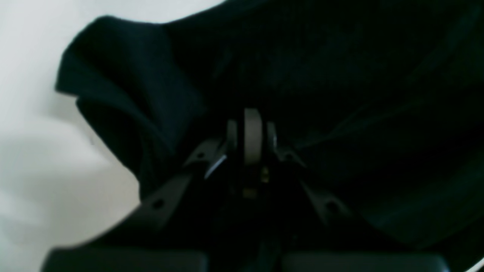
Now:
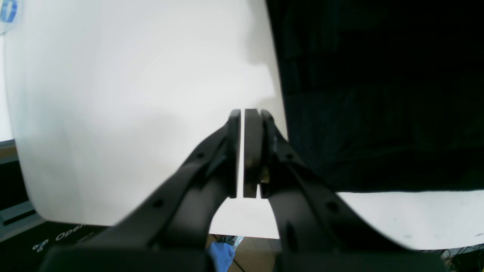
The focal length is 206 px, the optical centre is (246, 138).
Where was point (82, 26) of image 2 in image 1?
out of view
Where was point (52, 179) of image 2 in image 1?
out of view
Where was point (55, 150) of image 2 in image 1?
out of view
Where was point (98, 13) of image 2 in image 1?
out of view
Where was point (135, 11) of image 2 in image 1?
out of view
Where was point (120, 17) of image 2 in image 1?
out of view
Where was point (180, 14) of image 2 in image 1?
out of view
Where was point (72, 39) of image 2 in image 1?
out of view
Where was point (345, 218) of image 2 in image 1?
on the gripper
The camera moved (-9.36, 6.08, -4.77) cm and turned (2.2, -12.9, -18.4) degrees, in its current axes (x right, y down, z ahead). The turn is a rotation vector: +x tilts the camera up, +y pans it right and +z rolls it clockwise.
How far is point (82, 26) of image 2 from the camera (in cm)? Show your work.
In image 1: out of view, so can't triangulate
Estimated depth ≈ 28.4 cm
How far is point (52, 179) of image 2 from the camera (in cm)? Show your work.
In image 1: out of view, so can't triangulate
Estimated depth ≈ 37.8 cm
